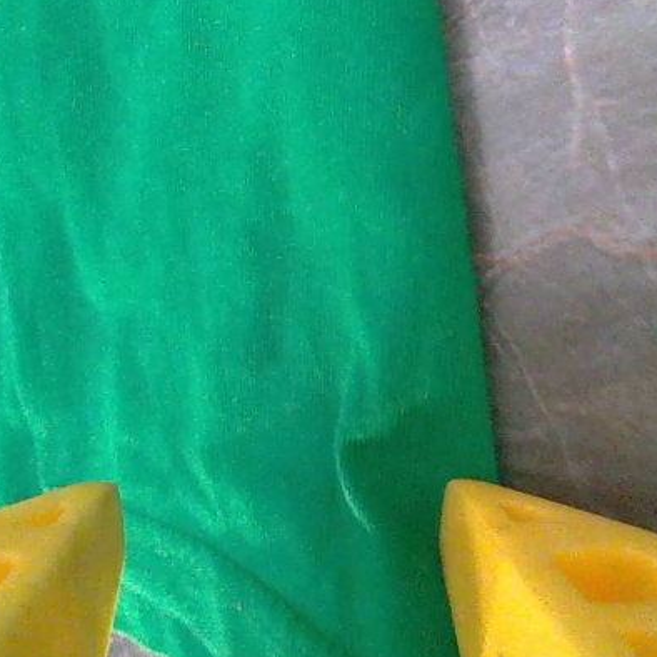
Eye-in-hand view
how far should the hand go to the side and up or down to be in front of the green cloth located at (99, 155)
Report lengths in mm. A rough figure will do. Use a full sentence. You point straight at the green cloth after moving 37 millimetres to the left and 34 millimetres up.
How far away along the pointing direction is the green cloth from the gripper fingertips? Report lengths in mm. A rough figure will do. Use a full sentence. Along where the gripper points, the separation between its tips and the green cloth is 62 millimetres.
